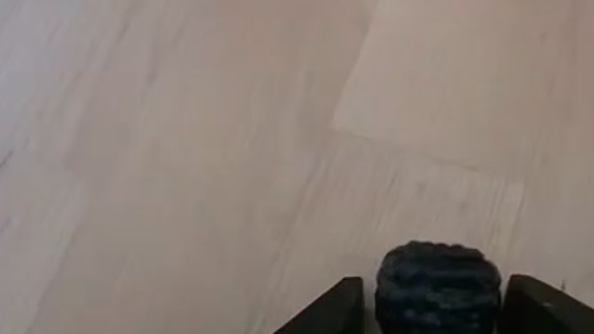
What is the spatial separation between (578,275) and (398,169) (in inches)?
1.75

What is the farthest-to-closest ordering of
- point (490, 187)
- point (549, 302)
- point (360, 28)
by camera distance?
1. point (360, 28)
2. point (490, 187)
3. point (549, 302)

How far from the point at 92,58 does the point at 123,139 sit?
2.5 cm

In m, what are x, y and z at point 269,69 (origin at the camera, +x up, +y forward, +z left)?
(0.023, 0.133, 0.006)

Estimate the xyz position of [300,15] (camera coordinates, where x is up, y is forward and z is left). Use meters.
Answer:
(0.038, 0.138, -0.001)

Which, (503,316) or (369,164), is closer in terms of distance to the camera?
(503,316)

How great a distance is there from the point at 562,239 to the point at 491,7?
6.0 cm

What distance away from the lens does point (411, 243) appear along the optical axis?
0.10m

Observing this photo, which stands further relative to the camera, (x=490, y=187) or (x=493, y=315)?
(x=490, y=187)

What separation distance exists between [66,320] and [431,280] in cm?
7.9

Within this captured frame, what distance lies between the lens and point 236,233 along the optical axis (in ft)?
0.39

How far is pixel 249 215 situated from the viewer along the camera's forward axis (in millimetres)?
120

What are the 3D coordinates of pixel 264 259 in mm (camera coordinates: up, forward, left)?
(-20, 116, 7)

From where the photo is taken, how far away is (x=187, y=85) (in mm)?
136

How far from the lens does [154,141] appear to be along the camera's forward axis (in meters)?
0.13

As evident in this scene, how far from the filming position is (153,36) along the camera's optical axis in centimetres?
14.3

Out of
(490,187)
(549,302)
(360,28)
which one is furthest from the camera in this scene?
(360,28)

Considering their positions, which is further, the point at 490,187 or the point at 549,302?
the point at 490,187

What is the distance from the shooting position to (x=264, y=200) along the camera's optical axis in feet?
0.40

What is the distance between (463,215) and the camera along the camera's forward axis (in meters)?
0.11

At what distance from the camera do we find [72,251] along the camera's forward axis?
0.410ft

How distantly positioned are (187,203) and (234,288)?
0.075 feet

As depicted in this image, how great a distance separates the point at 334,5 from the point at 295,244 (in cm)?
6.2
